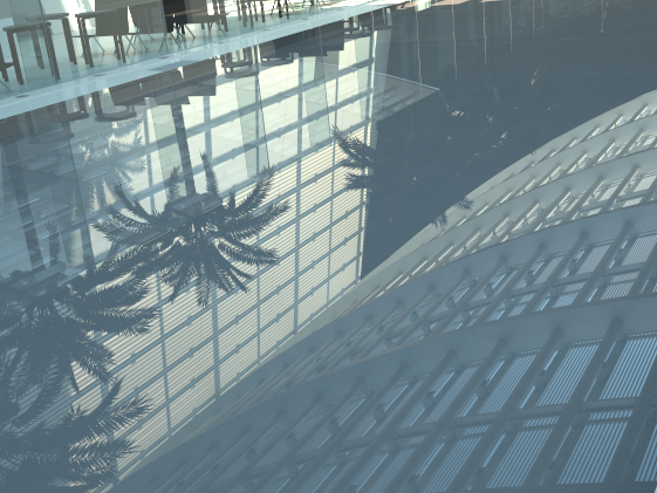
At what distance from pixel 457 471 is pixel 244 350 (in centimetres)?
157

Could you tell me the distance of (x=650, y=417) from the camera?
3.73 metres

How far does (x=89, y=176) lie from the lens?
8.97m

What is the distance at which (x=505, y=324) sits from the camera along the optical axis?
187 inches

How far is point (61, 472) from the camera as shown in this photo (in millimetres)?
3786

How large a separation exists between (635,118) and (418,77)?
399 cm

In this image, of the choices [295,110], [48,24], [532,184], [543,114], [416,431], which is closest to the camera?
[416,431]

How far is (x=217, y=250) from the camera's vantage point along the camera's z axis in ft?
21.1

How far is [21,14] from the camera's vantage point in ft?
47.4

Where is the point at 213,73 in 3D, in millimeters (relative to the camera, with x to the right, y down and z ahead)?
(-1598, -2379, 14915)

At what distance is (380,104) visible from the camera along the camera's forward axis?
1101cm

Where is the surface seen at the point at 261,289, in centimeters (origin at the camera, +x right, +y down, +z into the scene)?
(-36, 24, 561)

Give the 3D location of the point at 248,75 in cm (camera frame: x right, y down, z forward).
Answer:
(-106, -225, 1430)

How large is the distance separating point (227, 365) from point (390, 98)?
709 centimetres

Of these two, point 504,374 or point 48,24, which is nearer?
point 504,374

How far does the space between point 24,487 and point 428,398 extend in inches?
62.7

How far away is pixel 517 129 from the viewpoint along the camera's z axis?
909 centimetres

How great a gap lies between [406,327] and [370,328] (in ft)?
0.57

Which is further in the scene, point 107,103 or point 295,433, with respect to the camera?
point 107,103

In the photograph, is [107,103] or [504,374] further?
[107,103]

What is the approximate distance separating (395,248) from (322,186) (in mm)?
1793

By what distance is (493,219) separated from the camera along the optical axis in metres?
6.47

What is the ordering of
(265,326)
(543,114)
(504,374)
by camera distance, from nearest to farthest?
(504,374) → (265,326) → (543,114)
